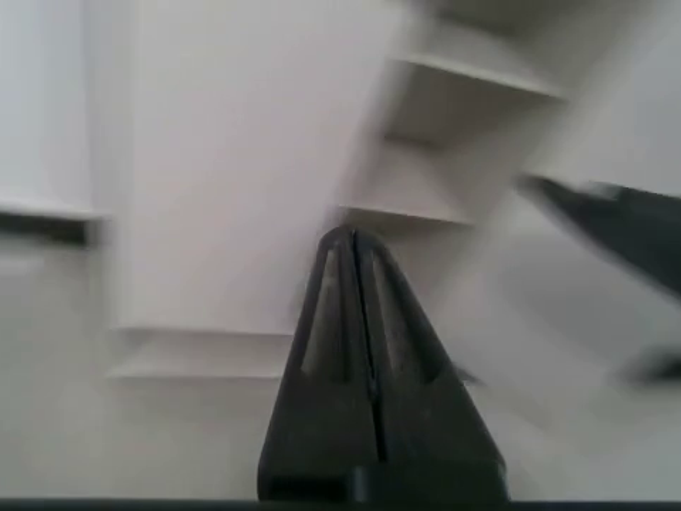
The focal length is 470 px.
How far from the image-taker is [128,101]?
0.931ft

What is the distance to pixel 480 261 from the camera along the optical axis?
522mm

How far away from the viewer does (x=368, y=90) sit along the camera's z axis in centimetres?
31.4

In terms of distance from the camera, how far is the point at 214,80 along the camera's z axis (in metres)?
0.286

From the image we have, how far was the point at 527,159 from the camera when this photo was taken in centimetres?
46.3

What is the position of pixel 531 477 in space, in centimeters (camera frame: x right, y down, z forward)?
(24.8, 29.0, 61.2)

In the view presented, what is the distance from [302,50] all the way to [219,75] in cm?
5.4

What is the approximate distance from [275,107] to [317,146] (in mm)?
45

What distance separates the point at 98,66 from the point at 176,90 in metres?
0.234

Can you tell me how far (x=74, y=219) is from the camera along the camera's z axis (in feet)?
2.010

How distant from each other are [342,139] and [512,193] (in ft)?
0.734

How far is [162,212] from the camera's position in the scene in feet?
1.155

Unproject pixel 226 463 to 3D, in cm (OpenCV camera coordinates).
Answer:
(-13.2, 24.0, 52.4)

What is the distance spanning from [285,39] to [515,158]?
0.924ft

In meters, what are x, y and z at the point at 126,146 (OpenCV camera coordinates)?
(-0.144, -0.073, 0.305)

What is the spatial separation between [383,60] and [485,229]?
268 millimetres

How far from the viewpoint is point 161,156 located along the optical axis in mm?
317

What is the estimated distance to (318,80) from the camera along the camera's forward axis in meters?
0.301
